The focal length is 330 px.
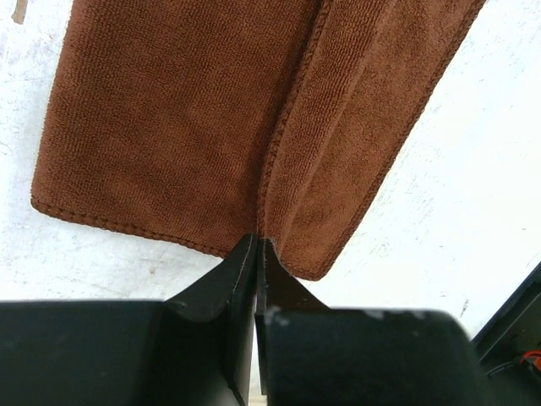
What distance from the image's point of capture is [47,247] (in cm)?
15.6

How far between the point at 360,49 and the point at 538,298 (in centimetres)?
25.8

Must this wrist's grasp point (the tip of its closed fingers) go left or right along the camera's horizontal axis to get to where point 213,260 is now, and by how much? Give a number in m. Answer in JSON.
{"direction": "left", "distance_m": 0.025}

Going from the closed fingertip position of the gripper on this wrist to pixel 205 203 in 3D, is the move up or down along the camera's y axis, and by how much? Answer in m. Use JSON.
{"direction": "up", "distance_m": 0.019}

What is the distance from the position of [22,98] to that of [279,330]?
14.6 centimetres

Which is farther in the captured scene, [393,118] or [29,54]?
[393,118]

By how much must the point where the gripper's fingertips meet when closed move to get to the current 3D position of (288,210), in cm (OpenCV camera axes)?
(1.5, -1.6, 1.1)

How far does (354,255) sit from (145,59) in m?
0.15

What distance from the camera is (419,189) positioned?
194mm

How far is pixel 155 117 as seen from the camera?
0.14 meters

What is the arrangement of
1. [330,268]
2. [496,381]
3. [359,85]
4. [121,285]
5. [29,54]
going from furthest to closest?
[496,381] > [330,268] > [121,285] > [359,85] > [29,54]

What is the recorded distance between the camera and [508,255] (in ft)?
0.79

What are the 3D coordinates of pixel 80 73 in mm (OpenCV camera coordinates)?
(-69, -49, 120)

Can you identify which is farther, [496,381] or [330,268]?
[496,381]

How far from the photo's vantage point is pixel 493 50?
165 millimetres

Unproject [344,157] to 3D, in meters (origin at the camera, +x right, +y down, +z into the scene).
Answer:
(0.038, -0.025, 0.169)

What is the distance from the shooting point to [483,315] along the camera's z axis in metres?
0.27

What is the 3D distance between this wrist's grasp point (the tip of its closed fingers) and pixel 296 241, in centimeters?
3.8

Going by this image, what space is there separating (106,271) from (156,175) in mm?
62

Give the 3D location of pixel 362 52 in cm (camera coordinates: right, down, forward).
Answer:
(4.0, -6.6, 14.1)

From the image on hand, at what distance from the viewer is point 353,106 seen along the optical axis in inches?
6.18

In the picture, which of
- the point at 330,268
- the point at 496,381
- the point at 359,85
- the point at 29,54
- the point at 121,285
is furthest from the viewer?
the point at 496,381

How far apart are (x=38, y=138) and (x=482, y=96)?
21.4cm

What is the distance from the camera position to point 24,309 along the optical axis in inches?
1.33

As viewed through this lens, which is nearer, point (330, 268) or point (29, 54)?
point (29, 54)

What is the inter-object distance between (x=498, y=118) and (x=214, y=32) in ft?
0.53

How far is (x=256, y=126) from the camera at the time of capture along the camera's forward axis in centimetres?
15.0
